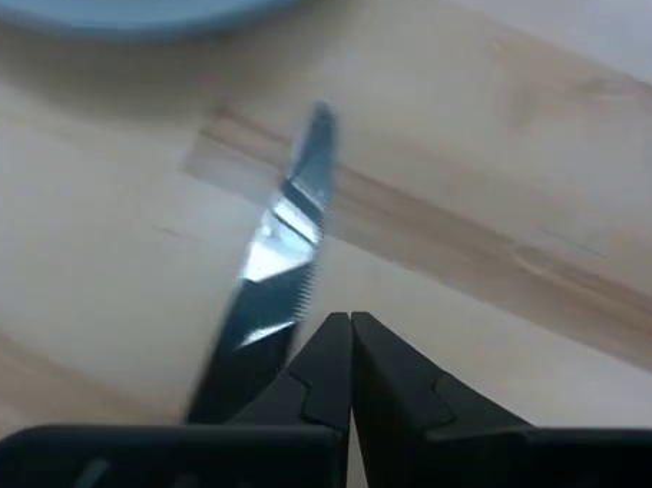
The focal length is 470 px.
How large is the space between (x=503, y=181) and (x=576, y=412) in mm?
59

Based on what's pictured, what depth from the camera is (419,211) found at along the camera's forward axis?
0.120m

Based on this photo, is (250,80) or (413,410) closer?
(413,410)

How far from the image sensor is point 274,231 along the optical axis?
0.373ft

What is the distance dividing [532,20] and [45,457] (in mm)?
158

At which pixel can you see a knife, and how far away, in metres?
(271, 282), 0.110 metres

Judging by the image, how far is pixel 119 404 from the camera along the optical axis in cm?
9.8

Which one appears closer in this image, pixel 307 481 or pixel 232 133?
pixel 307 481

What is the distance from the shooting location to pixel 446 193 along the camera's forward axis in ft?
0.400

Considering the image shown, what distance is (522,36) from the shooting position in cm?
13.9

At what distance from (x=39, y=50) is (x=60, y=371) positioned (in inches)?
3.34

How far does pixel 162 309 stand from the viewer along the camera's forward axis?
0.345ft

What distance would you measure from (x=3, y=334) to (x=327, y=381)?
7.8 centimetres

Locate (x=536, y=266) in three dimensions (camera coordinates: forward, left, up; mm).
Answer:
(119, -53, -6)

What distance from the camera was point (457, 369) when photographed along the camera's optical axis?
0.358 ft

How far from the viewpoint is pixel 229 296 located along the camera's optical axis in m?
0.108

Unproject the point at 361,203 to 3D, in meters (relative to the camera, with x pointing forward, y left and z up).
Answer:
(0.118, -0.009, 0.010)
